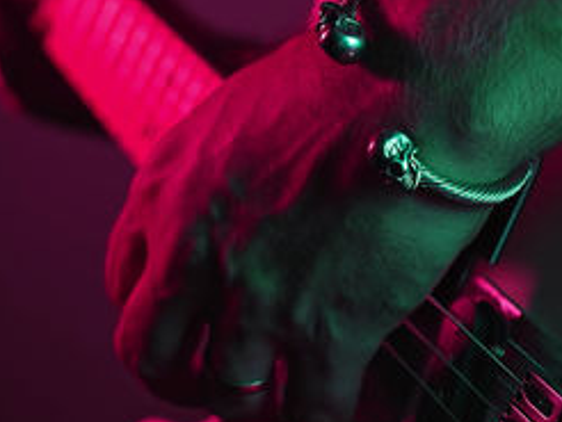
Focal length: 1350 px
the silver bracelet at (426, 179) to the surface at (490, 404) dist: 7.4 cm.
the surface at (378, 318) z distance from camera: 40.3 cm.
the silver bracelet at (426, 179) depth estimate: 37.3 cm.
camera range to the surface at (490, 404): 39.9 cm.
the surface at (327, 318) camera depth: 40.3 cm.
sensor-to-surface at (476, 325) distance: 40.9 cm.
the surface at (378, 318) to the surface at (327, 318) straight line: 1.5 cm.
